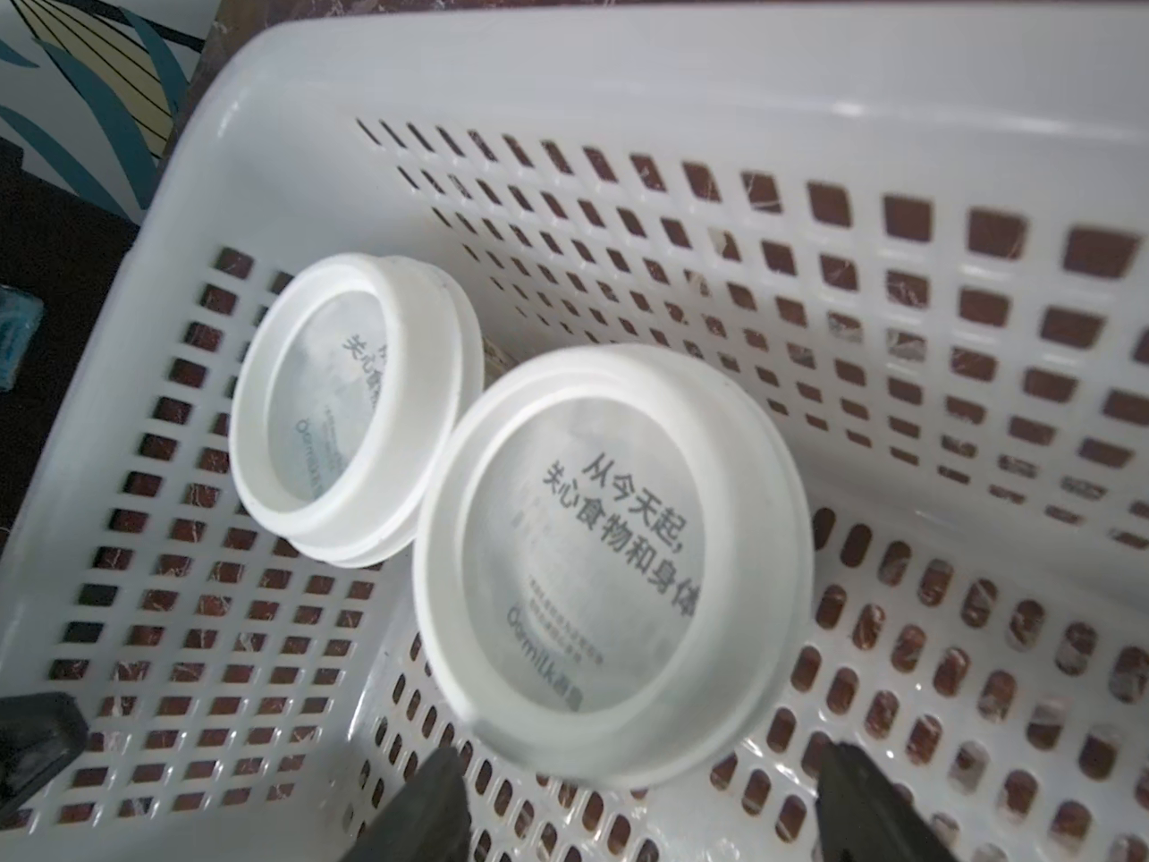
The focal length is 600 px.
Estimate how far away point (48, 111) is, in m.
0.43
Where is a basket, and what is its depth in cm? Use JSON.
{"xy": [906, 71], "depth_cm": 6.7}
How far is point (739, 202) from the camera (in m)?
0.10
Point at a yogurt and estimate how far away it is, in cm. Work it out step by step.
Position in the image: (608, 554)
Endpoints: (412, 567), (813, 567)
Size in pixels = 813 − 412 = 401 px
Actual size ≈ 7.0 cm
Distance = focal length × actual size / size in pixels = 600 × 7.0 / 401 = 10.5 cm
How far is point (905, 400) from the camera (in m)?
0.12
